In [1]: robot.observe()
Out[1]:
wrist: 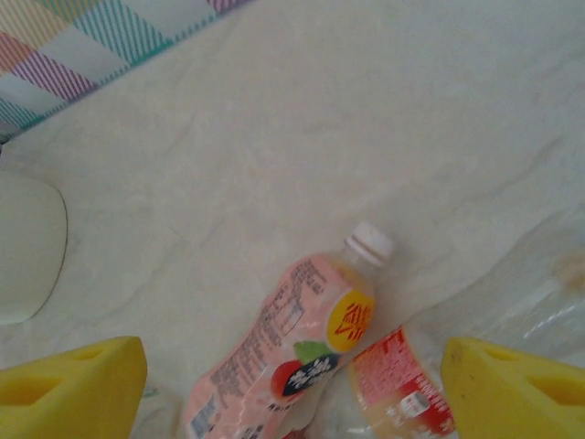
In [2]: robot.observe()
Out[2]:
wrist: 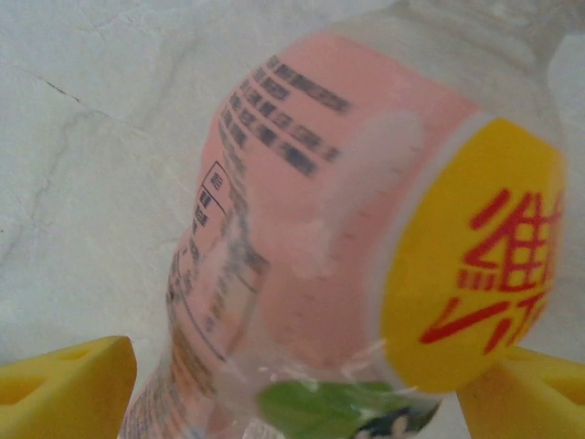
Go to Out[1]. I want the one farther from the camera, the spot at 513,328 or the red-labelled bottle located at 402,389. spot at 513,328
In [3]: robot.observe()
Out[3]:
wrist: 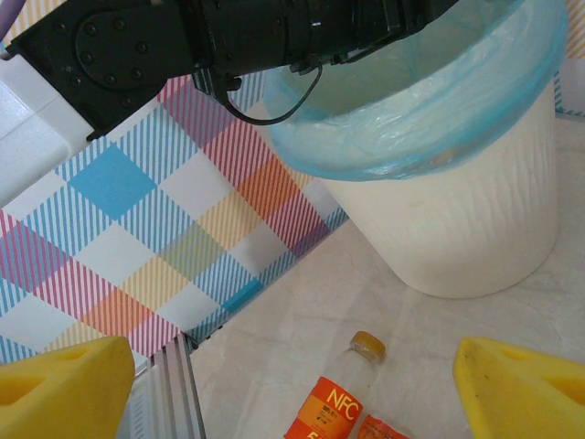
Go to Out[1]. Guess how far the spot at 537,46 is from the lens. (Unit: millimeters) 245
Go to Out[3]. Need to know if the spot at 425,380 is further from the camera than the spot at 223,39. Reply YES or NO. YES
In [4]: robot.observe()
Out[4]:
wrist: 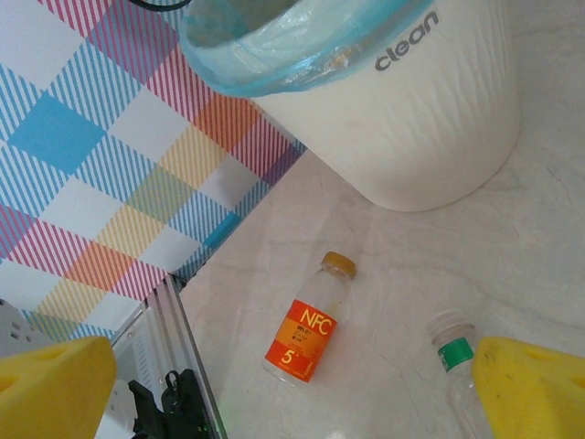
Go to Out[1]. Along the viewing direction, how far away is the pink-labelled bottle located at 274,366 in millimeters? 233
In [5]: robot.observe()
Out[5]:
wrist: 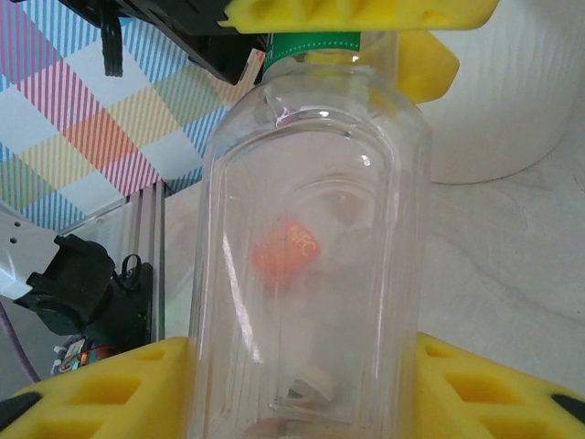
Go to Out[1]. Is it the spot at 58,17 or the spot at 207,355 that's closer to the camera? spot at 207,355
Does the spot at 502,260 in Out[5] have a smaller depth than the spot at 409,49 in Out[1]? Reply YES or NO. NO
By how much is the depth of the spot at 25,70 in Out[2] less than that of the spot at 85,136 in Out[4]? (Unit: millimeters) 370
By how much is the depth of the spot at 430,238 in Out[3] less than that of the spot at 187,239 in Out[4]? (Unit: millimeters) 343
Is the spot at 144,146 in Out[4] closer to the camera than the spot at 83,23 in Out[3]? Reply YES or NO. NO
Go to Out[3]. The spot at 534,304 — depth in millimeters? 390
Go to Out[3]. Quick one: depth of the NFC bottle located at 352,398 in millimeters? 385
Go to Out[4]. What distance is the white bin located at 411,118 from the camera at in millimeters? 296
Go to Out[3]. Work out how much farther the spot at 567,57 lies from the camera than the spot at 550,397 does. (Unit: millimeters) 434
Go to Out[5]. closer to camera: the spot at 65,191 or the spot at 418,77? spot at 418,77
